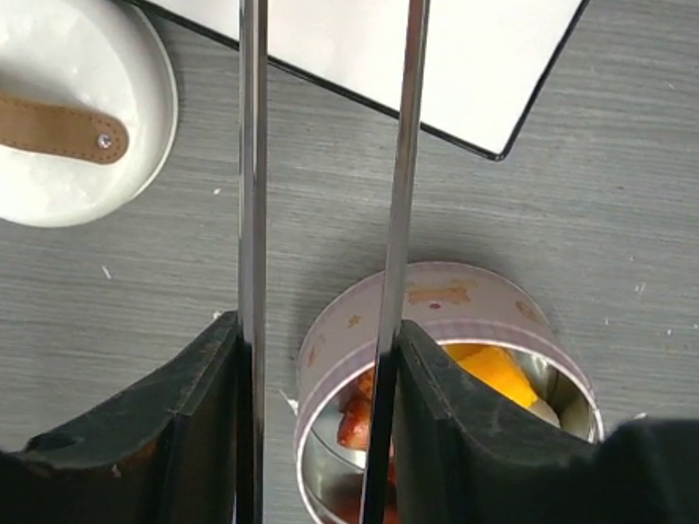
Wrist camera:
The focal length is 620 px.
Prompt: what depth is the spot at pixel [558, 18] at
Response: Approximately 23.3 centimetres.

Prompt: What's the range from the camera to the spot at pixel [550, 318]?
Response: Its depth is about 31.5 centimetres.

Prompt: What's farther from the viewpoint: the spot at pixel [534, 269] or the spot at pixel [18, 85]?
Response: That would be the spot at pixel [534, 269].

